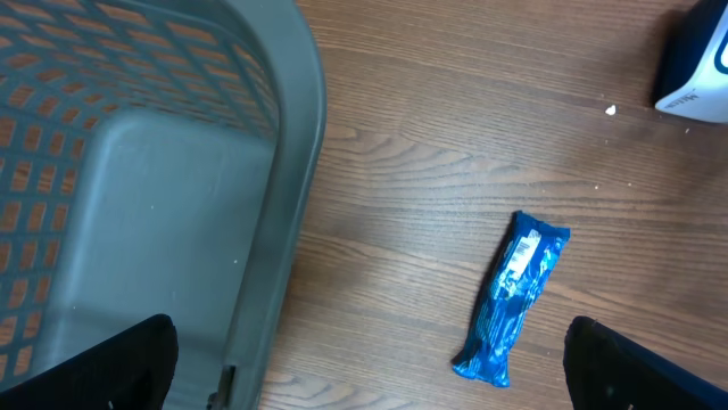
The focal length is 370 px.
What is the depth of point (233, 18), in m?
0.141
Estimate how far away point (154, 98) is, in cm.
35.4
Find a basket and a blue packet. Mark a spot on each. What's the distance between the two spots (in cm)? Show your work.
Basket: pixel (211, 95), depth ≈ 30.2 cm
Blue packet: pixel (537, 239), depth ≈ 38.5 cm
Gap across the image ≈ 33.2 cm
Depth gap = 38.5 - 30.2 = 8.3 cm
Straight-line distance = √(gap across the image² + depth gap²) = √(33.2² + 8.3²) = 34.2 cm
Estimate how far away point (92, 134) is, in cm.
39.1
